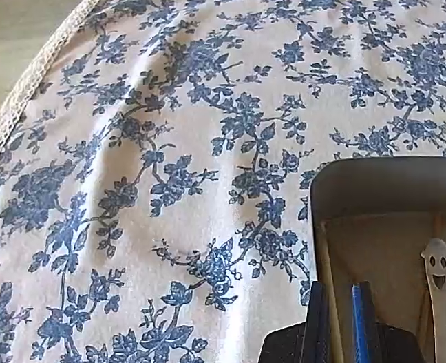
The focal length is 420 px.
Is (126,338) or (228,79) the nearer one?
(126,338)

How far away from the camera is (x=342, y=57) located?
0.389m

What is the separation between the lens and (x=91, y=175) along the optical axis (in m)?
0.314

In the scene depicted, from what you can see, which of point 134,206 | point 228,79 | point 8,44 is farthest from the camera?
point 8,44

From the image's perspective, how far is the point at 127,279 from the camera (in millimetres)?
256

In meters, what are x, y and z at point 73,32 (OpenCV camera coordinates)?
(-0.191, -0.176, 0.476)

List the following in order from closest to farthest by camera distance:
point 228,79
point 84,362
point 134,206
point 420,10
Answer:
point 84,362 → point 134,206 → point 228,79 → point 420,10

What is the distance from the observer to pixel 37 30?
51.1 centimetres

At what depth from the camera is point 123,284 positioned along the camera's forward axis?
0.254 meters

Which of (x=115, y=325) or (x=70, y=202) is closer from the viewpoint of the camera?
(x=115, y=325)

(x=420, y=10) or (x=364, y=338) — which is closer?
(x=364, y=338)

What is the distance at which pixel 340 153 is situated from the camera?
0.307 metres

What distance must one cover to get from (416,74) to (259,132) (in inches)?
6.73

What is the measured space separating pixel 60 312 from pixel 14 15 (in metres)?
0.509

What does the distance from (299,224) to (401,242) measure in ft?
0.219

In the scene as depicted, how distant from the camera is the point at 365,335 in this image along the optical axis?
87mm

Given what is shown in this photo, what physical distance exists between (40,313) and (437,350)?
24.1cm

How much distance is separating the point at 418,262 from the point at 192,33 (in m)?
0.336

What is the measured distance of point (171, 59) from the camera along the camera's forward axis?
410mm

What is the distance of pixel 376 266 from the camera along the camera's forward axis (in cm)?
23.9

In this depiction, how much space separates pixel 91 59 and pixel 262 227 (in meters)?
0.287

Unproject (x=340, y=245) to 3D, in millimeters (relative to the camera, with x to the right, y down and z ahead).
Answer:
(71, 40, 251)

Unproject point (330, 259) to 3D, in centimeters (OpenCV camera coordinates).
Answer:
(6.3, 4.7, 24.5)
